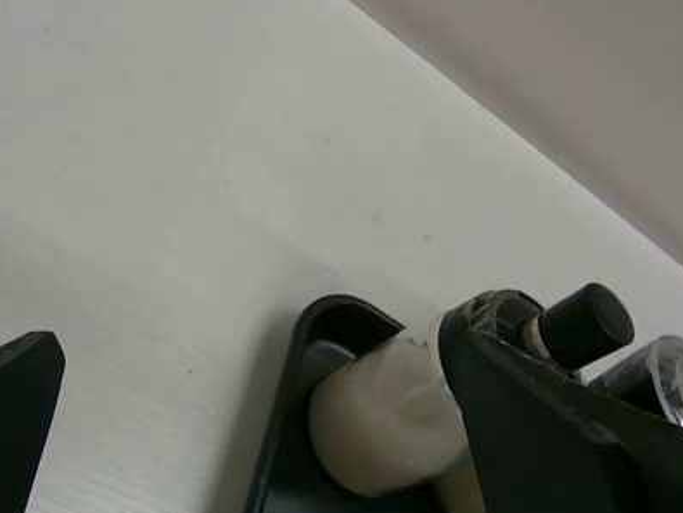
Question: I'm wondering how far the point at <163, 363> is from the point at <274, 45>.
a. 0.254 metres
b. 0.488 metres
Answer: a

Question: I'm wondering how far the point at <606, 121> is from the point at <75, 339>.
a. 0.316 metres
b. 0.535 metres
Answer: b

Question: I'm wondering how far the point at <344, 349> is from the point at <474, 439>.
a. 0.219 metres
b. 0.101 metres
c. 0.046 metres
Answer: a

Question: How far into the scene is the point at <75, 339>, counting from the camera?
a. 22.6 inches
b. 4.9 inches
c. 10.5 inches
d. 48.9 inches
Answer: c

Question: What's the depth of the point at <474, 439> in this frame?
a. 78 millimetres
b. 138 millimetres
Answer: b

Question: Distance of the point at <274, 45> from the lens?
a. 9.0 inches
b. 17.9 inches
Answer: b

